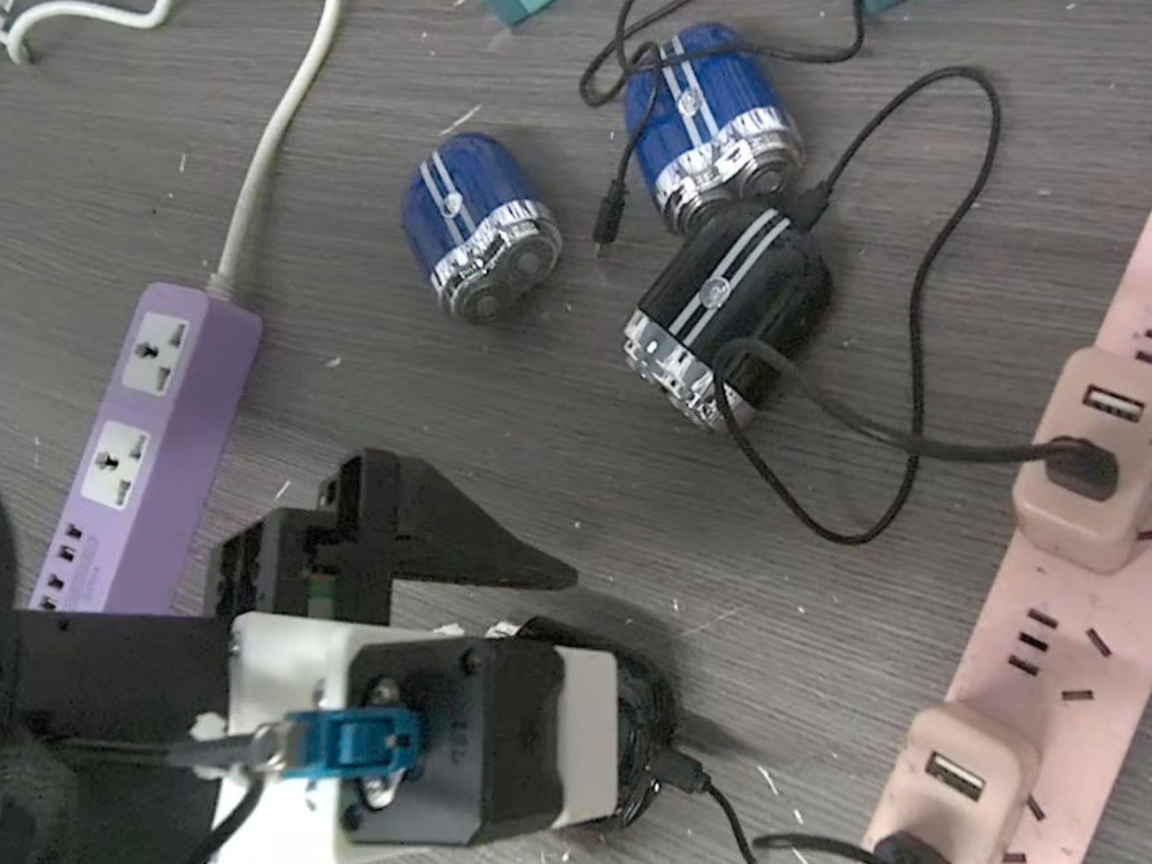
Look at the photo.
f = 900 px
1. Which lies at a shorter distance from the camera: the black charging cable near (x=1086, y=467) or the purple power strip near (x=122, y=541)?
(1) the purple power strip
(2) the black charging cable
2
